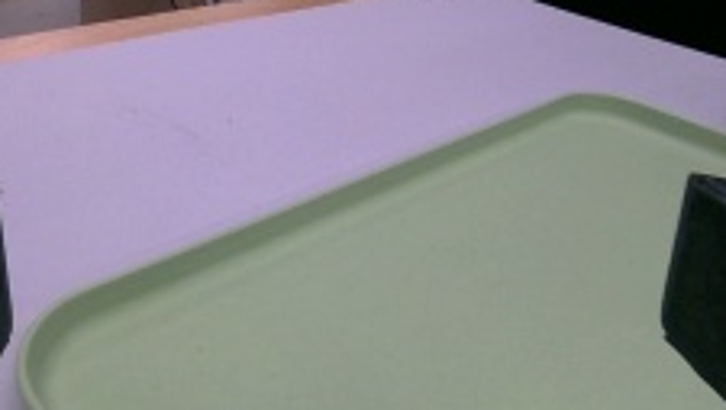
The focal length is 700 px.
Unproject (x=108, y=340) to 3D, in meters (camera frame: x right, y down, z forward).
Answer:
(-0.080, 0.043, 0.212)

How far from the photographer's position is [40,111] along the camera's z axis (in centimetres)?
33.7

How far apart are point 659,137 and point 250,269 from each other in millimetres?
275

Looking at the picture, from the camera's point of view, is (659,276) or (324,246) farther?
(659,276)

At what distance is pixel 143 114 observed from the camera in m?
0.353

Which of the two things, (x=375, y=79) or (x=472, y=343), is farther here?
(x=375, y=79)

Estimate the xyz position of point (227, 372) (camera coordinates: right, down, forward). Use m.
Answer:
(-0.041, 0.051, 0.211)

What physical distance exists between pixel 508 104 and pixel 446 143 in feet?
0.352

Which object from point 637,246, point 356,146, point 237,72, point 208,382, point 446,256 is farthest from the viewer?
point 237,72

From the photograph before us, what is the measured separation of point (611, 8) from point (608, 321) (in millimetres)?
840

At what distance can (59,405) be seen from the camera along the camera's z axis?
0.619 ft

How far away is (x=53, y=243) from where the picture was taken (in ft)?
0.821

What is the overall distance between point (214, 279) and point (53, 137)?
133 millimetres

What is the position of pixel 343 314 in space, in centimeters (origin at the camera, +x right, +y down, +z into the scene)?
(-0.7, 3.7, 24.4)

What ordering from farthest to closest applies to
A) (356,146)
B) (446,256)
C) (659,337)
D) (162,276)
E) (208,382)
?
(356,146) → (446,256) → (659,337) → (162,276) → (208,382)

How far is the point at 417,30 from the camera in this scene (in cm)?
54.9

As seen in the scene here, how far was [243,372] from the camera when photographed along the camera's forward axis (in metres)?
0.212

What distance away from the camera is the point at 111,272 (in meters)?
0.242

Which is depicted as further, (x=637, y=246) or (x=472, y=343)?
(x=637, y=246)

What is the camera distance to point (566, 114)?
1.404ft

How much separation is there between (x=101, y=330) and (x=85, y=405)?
2.9 centimetres

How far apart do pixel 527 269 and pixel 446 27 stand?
32.4 cm

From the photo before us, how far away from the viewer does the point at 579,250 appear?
306 millimetres
